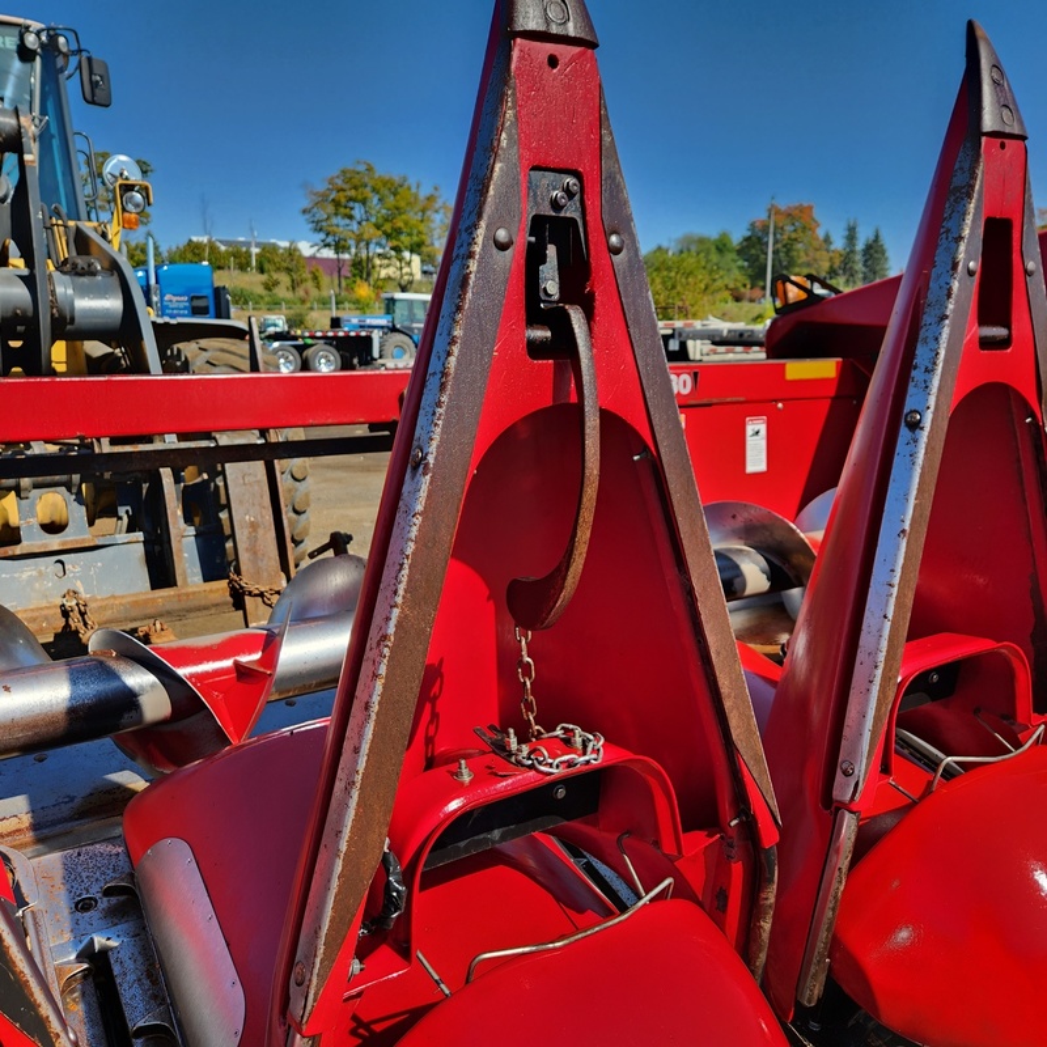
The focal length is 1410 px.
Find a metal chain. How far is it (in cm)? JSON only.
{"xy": [538, 733], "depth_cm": 138.5}
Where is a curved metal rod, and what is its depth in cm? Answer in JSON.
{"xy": [567, 572], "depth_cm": 120.7}
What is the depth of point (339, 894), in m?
1.174
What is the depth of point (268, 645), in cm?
179.5
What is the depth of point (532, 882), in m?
1.481
